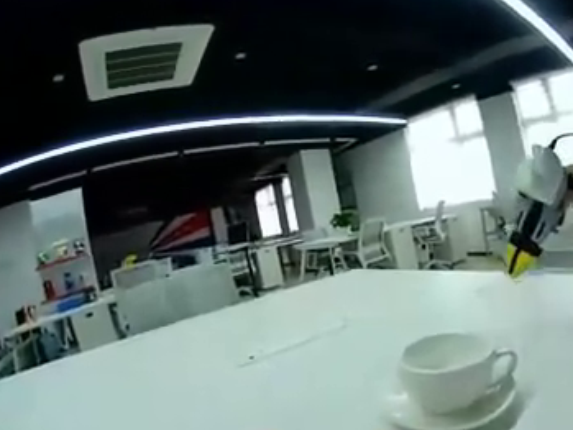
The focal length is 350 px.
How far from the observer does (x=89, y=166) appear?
4440 millimetres

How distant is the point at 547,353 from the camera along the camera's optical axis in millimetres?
331

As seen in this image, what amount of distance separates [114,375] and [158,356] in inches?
4.84

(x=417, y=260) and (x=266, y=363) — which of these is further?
(x=417, y=260)

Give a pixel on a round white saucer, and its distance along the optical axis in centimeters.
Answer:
(449, 422), 25.4 centimeters

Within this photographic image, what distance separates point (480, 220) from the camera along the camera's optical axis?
4.594 metres

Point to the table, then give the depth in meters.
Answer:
(192, 420), 0.399 meters

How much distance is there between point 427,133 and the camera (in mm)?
5386

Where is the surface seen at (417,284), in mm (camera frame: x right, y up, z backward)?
(360, -186, -889)

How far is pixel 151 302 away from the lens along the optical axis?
1191 mm

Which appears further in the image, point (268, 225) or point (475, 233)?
point (268, 225)

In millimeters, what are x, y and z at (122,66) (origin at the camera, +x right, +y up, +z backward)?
(-1253, 1173, -2246)

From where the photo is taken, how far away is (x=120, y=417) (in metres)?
0.438

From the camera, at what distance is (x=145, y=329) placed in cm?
114.4

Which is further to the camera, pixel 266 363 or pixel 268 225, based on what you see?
pixel 268 225

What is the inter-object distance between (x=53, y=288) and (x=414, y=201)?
5368 mm

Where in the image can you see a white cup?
[453, 365]

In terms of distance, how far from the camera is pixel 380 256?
4213 millimetres

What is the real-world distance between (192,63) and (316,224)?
138.88 inches

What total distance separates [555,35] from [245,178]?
194.14 inches
